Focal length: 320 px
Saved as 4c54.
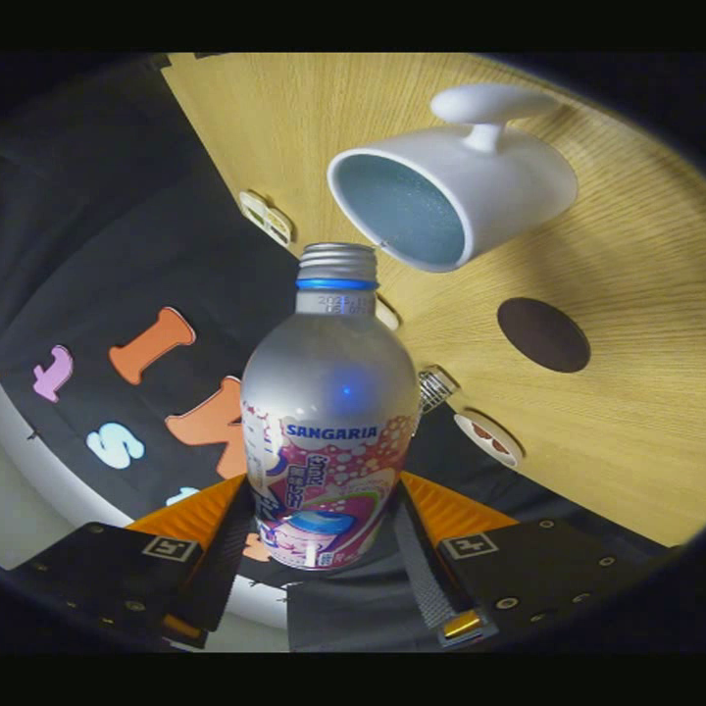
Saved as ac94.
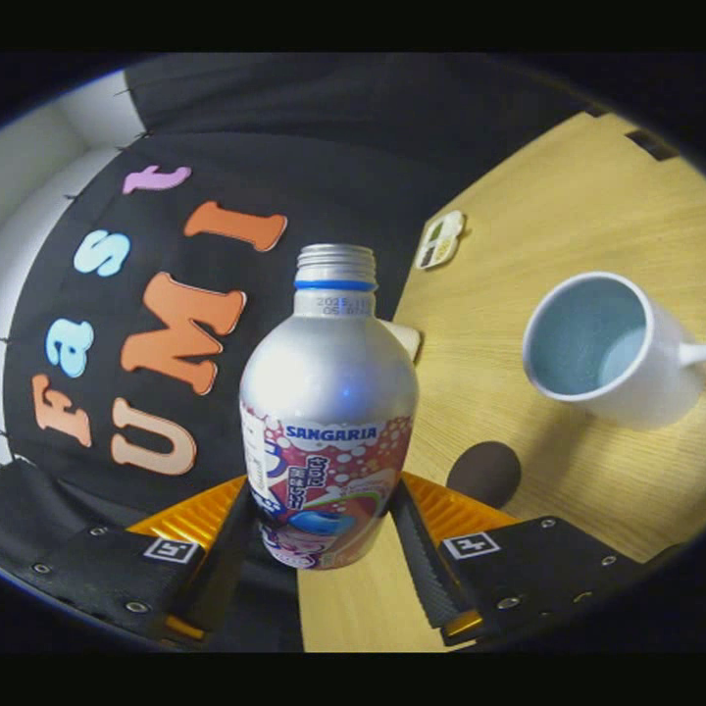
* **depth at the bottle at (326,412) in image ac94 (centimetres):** 8.9
